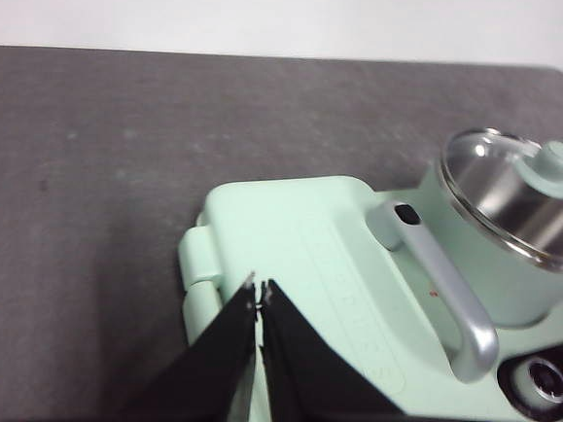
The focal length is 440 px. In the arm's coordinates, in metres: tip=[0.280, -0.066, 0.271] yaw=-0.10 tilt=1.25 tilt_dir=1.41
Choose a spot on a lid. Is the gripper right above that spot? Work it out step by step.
Lid: at (503, 181)
Spot straight below the gripper: below the picture
Gap right in the picture ≈ 0.238 m
Gap up in the picture ≈ 0.224 m
Picture right, in the arm's axes = (cos(yaw), sin(yaw)) = (cos(-0.10), sin(-0.10)) = (0.995, -0.100)
Picture up, in the arm's axes = (-sin(yaw), cos(yaw)) = (0.100, 0.995)
Move = gap right × picture right + gap up × picture up = 0.238 × (0.995, -0.100) + 0.224 × (0.100, 0.995) = (0.259, 0.199) m
Target = tip + move = (0.280, -0.066) + (0.259, 0.199) = (0.539, 0.133) m
Length of the move = √(0.259² + 0.199²) = 0.327 m
Lined up (within 0.02 m)? 0.327 ≥ 0.02, so no
